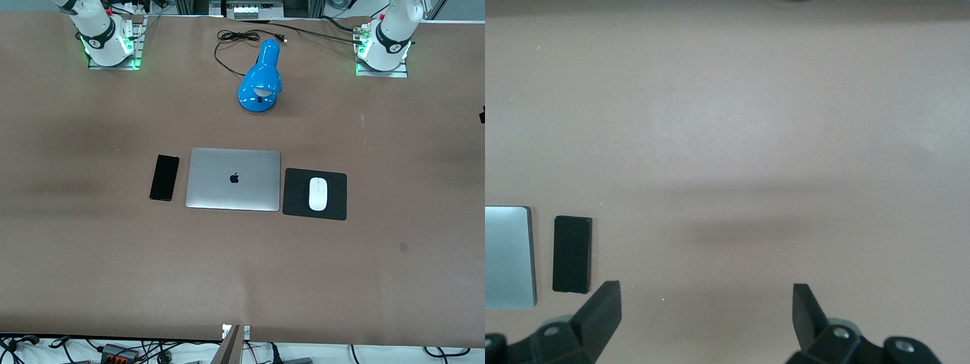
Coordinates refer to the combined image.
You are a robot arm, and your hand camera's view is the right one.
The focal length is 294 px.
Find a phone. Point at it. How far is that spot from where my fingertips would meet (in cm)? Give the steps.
Where the fingertips would meet: at (710, 289), depth ≈ 16.4 cm
Phone: at (572, 254), depth ≈ 58.5 cm
Forward = object depth − fingertip depth = 58.5 − 16.4 = 42.1 cm
Right of the fingertips ≈ -30.4 cm
Down from the fingertips ≈ 8.3 cm
Total distance = √(forward² + right² + down²) = √(42.1² + (-30.4)² + 8.3²) = 52.6 cm
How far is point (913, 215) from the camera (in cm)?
59.3
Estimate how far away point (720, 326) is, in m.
0.614
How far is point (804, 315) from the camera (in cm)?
12.5
